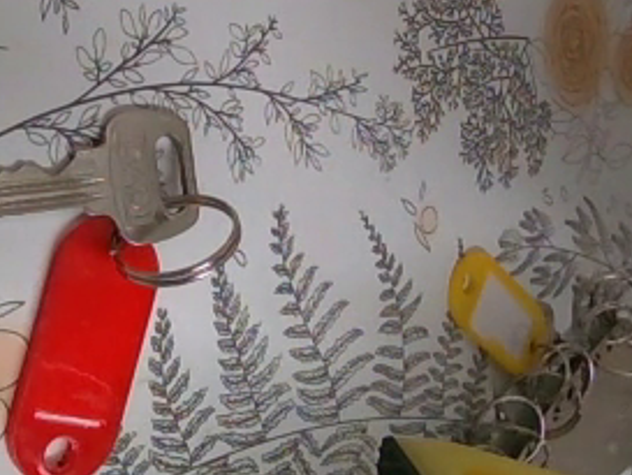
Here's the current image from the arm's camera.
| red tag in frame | yep |
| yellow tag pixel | (501, 307) |
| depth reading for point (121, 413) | 167 mm |
